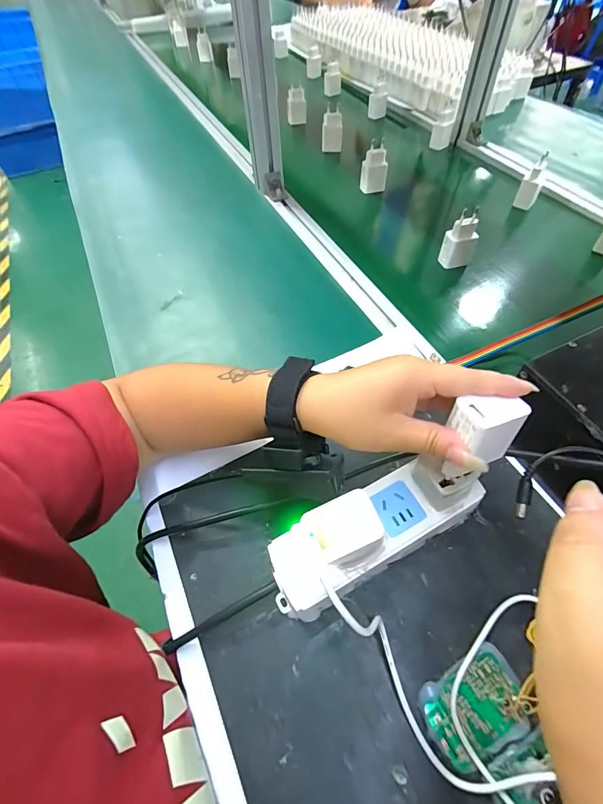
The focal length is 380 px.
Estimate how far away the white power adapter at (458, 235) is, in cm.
50.8
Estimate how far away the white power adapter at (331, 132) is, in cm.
74.5
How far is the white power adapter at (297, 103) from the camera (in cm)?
84.0
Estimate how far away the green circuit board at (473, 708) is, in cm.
24.2
